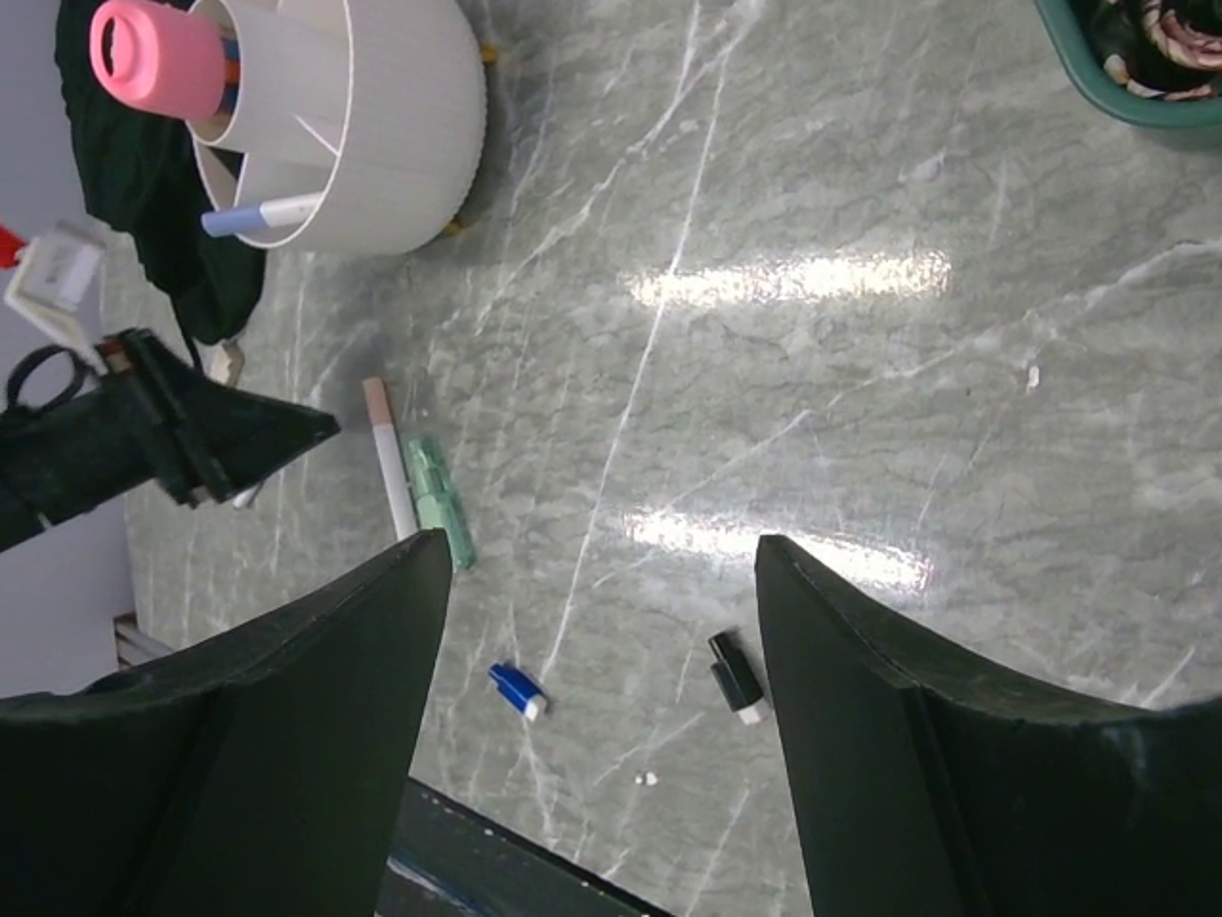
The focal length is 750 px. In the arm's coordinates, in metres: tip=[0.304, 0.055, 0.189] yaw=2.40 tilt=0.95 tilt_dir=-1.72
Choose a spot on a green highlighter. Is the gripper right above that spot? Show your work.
Green highlighter: pixel (440, 511)
Where the gripper would land: (901, 454)
Error right in the image ≈ -0.260 m
Error up in the image ≈ -0.054 m
Image right, in the arm's axes = (cos(yaw), sin(yaw)) = (cos(2.40), sin(2.40)) = (-0.737, 0.675)
Image up, in the arm's axes = (-sin(yaw), cos(yaw)) = (-0.675, -0.737)
Move = error right × image right + error up × image up = -0.260 × (-0.737, 0.675) + (-0.054) × (-0.675, -0.737) = (0.228, -0.136) m
New position = tip + move = (0.304, 0.055) + (0.228, -0.136) = (0.532, -0.081) m
Distance to move = √(0.228² + (-0.136)²) = 0.265 m
Lined up (within 0.02 m)? 0.265 ≥ 0.02, so no
